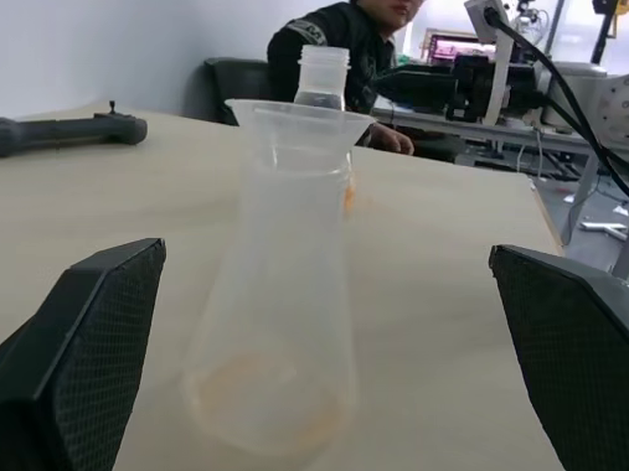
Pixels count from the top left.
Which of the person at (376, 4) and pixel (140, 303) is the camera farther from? The person at (376, 4)
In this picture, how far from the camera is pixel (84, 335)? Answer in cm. Approximately 6.3 cm
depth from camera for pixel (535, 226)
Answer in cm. Approximately 53.2 cm
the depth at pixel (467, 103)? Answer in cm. Approximately 43.2 cm
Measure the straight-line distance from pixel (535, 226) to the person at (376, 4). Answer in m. Approximately 0.726 m
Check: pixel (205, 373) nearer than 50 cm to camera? Yep
